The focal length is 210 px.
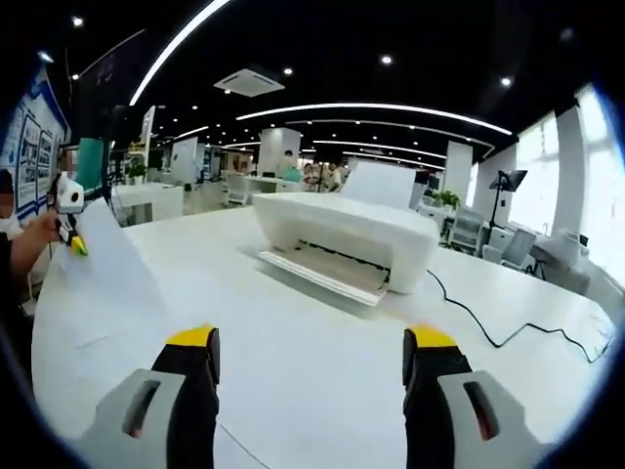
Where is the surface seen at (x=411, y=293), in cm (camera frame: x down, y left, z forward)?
(11.9, -21.2, 39.0)

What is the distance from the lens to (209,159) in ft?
15.841

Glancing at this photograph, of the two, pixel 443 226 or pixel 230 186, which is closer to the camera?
pixel 443 226

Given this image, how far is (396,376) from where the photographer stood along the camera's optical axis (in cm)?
19.3

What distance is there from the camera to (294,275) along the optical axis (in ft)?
1.402

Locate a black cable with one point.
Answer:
[483, 330]

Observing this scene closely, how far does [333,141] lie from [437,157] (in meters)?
3.013

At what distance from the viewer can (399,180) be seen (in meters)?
0.600

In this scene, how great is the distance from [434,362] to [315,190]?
4.277 m

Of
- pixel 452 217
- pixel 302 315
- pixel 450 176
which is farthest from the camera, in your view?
pixel 450 176

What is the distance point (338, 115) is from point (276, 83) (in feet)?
7.778

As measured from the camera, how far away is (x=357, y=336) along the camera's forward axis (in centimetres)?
26.6

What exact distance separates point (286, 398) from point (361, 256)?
334mm

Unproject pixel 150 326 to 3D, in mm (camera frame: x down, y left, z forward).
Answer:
(126, 227, 204)

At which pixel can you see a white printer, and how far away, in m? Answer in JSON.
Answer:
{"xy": [342, 239], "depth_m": 0.438}

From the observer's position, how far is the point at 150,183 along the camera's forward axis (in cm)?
238.1

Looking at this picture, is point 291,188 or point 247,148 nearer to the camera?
point 291,188

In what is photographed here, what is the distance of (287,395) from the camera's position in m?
0.166

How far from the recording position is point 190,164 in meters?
2.168
